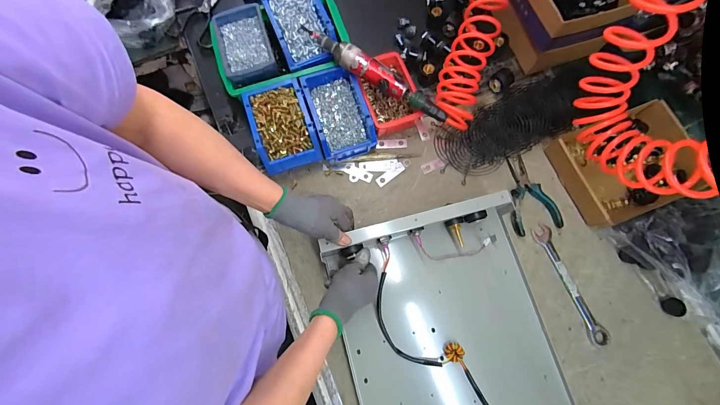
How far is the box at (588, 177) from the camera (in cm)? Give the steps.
Opposite edges: (563, 187), (688, 136)
Physical size across the view ~ 24.9 cm
Apparent size = sqrt((688 - 563)**2 + (187 - 136)**2) = 135 px
Focal length ~ 330 px
Distance = focal length * physical size / apparent size = 330 * 24.9 / 135 = 60.9 cm
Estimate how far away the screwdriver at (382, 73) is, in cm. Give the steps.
Opposite edges: (301, 25), (445, 120)
Physical size across the view ~ 30.9 cm
Apparent size = sqrt((445 - 301)**2 + (120 - 25)**2) = 173 px
Distance = focal length * physical size / apparent size = 330 * 30.9 / 173 = 58.9 cm
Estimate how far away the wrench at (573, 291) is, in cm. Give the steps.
Opposite edges: (538, 224), (605, 346)
Physical size across the view ~ 24.3 cm
Apparent size = sqrt((605 - 538)**2 + (346 - 224)**2) = 139 px
Distance = focal length * physical size / apparent size = 330 * 24.3 / 139 = 57.7 cm
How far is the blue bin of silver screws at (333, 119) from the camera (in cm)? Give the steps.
Opposite edges: (324, 69), (354, 157)
Physical size across the view ~ 17.4 cm
Apparent size = sqrt((354 - 324)**2 + (157 - 69)**2) = 93 px
Distance = focal length * physical size / apparent size = 330 * 17.4 / 93 = 61.7 cm
